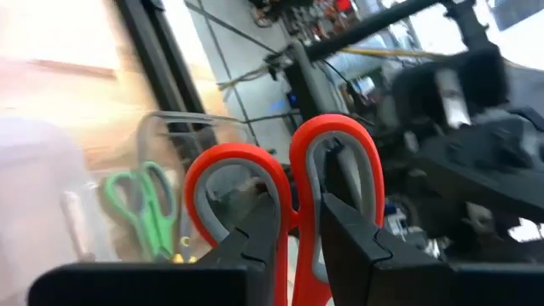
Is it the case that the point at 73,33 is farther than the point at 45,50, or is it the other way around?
the point at 73,33

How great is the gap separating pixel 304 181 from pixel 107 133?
0.25 m

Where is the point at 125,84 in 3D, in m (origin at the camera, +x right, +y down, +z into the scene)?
(-0.169, -0.079, 0.319)

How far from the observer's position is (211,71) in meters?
0.51

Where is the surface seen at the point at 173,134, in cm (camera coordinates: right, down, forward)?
(-12.8, -2.4, 35.9)

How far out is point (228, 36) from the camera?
2990mm

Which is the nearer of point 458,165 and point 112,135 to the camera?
point 458,165

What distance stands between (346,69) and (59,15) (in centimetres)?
89.5

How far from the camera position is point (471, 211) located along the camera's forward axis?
169 mm

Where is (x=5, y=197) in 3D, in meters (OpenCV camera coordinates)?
(-0.181, 0.030, 0.187)

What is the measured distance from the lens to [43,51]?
0.811 feet

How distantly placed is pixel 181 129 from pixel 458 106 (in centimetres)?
31.5

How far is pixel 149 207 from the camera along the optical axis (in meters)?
0.28

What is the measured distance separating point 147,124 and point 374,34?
56.7cm

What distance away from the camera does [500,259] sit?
0.15 metres

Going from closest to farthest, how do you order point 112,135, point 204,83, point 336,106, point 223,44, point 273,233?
point 273,233 < point 112,135 < point 204,83 < point 336,106 < point 223,44

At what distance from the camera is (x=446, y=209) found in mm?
180

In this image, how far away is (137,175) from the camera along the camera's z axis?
0.29 meters

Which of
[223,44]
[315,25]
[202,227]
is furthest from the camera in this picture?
[315,25]

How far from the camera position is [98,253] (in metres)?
0.23

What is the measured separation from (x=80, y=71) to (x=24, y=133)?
0.09m

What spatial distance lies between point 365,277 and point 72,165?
257mm

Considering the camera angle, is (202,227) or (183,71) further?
(183,71)
